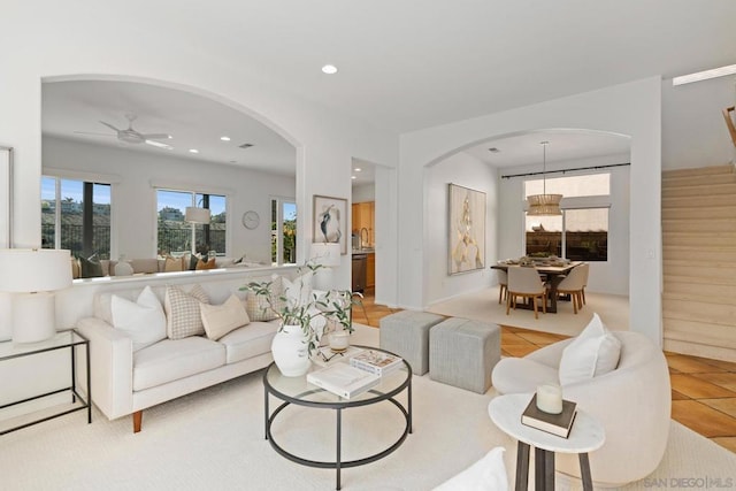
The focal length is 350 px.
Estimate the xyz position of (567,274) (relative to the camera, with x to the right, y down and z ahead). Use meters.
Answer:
(3.23, 0.47, 5.67)

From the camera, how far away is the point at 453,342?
2971 millimetres

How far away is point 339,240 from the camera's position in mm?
4996

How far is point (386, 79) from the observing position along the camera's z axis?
12.9 feet

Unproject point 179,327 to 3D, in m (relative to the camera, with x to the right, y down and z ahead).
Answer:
(-1.47, 0.64, 2.74)

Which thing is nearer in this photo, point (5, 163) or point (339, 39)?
point (5, 163)

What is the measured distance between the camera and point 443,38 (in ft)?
10.2

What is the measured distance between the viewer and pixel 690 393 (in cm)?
283

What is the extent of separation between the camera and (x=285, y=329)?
213cm

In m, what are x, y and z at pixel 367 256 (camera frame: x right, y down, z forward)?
(-0.01, 0.26, 8.00)

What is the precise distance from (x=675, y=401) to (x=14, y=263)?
465 centimetres

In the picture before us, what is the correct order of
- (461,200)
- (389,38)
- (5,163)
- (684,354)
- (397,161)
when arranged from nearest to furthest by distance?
1. (5,163)
2. (389,38)
3. (684,354)
4. (397,161)
5. (461,200)

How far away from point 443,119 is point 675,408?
13.8ft

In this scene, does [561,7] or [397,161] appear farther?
[397,161]

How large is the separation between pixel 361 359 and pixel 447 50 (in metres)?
2.87

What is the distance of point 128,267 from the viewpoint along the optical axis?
4.79 metres

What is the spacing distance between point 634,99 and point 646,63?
48 cm

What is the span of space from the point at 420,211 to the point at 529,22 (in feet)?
10.6

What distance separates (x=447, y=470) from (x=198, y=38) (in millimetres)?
3820

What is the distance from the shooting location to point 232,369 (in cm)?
273

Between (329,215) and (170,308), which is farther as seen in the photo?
(329,215)

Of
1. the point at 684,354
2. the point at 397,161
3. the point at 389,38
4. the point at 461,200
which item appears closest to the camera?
the point at 389,38

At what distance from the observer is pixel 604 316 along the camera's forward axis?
215 inches
